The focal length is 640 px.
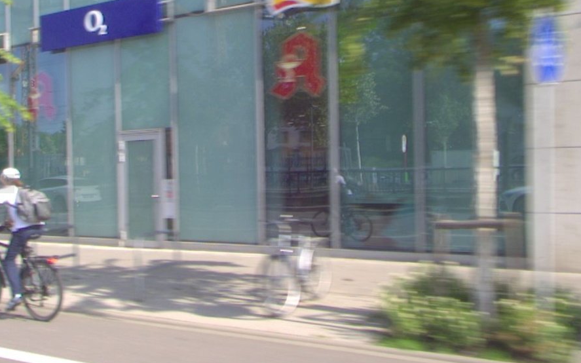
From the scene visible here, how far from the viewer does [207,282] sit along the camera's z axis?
31.6 feet

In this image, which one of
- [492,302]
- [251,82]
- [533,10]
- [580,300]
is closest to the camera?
[533,10]

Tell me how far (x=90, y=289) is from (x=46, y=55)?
7.51 metres

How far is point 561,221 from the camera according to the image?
9.68 m

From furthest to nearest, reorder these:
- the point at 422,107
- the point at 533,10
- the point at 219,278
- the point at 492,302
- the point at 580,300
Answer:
1. the point at 422,107
2. the point at 219,278
3. the point at 580,300
4. the point at 492,302
5. the point at 533,10

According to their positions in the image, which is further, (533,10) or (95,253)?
(95,253)

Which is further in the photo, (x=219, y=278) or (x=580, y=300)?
(x=219, y=278)

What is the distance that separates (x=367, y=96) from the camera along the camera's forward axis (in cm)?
3199

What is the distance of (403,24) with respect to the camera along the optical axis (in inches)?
286

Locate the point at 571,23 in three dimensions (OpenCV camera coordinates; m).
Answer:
(3.96, -2.17, 9.56)

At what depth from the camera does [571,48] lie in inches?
376

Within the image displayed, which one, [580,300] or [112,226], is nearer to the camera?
[580,300]

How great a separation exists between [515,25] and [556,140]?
2.98 metres

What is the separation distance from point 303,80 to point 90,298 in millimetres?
61316

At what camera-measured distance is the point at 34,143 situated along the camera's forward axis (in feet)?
64.8

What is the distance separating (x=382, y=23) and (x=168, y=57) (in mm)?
6749

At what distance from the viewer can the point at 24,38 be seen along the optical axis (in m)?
15.0

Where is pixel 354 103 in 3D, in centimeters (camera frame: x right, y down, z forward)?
(307, -371, 3207)

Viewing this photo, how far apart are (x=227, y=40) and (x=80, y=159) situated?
454 centimetres

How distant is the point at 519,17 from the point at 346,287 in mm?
4047

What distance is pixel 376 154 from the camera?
1133 cm

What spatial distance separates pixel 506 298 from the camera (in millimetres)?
7258

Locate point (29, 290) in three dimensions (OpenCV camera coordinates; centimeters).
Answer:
(-308, 123, 733)
